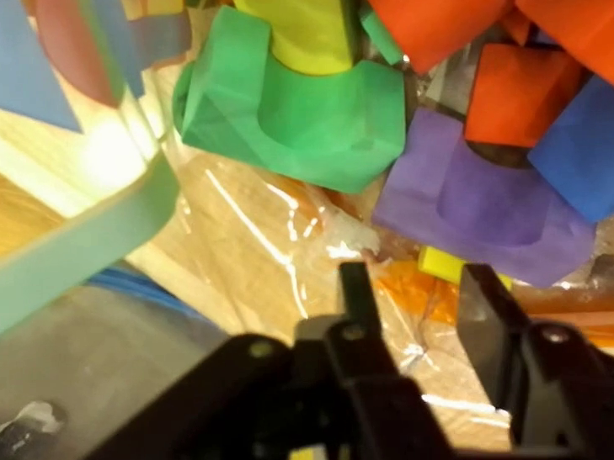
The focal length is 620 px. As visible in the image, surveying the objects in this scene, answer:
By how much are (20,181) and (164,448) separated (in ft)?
0.89

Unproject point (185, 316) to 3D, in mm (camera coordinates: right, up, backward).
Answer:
(-64, -46, -327)

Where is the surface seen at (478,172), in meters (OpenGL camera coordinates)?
(0.065, 0.022, -0.235)

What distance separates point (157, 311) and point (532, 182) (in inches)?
7.86

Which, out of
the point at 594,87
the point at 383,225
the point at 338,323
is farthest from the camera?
the point at 383,225

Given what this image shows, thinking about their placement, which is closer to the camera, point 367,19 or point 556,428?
point 556,428

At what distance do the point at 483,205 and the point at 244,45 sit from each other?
0.348 ft

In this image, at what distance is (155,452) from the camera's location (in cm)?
9.0

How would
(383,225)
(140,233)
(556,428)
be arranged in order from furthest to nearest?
(383,225) → (140,233) → (556,428)

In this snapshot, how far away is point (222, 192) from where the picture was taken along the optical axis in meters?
0.30

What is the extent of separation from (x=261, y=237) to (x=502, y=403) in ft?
0.58

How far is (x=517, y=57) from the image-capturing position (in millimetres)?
217

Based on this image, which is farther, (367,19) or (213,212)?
(213,212)

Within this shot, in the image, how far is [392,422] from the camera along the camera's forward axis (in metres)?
0.09

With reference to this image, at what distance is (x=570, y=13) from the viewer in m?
0.18

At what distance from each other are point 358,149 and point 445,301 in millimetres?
87

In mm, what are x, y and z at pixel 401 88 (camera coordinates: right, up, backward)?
(35, 52, -228)

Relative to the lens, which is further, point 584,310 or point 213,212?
point 213,212

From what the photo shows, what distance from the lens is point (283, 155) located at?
22.8 cm

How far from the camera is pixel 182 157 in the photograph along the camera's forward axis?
0.979 ft

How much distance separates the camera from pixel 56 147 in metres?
0.31

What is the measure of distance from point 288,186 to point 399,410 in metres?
0.20

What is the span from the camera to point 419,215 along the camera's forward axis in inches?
9.36
